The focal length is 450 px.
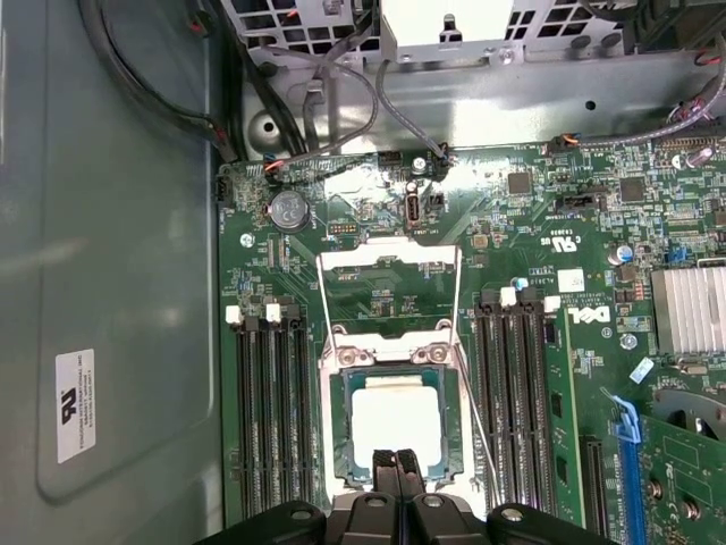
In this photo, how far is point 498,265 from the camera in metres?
0.234

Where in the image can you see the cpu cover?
(389,246)

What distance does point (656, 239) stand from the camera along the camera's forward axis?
0.231 m

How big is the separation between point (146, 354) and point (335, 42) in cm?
18.6

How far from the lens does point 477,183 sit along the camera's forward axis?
0.782ft

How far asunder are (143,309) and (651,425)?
8.76 inches

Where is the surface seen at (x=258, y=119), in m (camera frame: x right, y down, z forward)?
(-0.061, -0.093, 0.263)

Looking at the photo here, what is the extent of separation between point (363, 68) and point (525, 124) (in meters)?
0.099

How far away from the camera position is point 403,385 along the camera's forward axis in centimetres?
22.3

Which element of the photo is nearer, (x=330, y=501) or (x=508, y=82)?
(x=330, y=501)

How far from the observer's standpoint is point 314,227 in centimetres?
24.1

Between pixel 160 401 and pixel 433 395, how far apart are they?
0.407 ft

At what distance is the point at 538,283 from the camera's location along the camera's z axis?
0.762ft

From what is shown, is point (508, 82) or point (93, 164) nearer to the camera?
point (93, 164)

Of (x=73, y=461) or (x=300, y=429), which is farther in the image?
(x=300, y=429)

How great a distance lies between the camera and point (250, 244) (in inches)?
9.49

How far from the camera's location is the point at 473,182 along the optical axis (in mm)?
238

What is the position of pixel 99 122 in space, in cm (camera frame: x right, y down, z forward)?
(-8.8, -5.3, 14.9)
